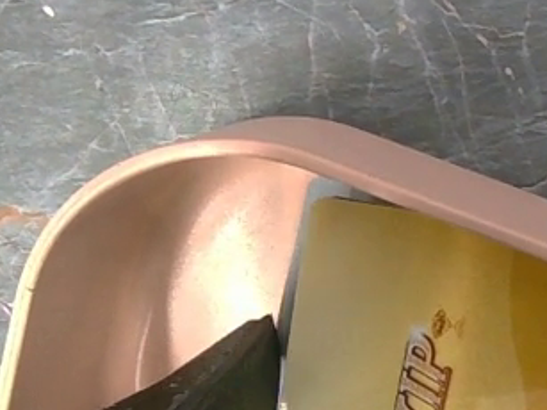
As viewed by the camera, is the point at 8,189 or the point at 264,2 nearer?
the point at 264,2

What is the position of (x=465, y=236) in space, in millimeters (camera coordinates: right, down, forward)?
(34, 5, 131)

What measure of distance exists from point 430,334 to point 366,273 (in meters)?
0.016

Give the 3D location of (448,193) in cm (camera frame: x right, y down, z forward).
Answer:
(2.7, -0.2, 11.8)

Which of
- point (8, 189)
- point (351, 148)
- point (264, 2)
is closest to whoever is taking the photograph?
point (351, 148)

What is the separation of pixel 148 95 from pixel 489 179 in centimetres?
6.9

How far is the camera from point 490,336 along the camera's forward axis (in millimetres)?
135

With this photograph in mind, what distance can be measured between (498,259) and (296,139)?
0.041 m

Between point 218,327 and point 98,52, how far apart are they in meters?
0.059

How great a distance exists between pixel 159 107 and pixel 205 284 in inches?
1.44

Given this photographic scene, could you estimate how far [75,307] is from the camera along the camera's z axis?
141 millimetres

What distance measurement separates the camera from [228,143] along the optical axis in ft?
0.375

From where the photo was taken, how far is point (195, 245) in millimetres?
160

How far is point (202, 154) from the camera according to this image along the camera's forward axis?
0.381ft

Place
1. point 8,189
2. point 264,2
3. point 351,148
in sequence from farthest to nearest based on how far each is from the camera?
point 8,189, point 264,2, point 351,148

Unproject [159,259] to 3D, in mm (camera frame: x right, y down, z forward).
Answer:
(-21, 11, 159)

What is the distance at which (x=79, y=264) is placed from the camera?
13.5 centimetres

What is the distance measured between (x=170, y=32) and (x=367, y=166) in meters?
0.059

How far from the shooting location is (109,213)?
130 millimetres

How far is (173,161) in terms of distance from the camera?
0.118 m

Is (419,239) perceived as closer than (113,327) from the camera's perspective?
Yes

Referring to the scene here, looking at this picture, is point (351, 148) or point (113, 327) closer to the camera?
point (351, 148)

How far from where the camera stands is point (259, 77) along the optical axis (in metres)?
0.156
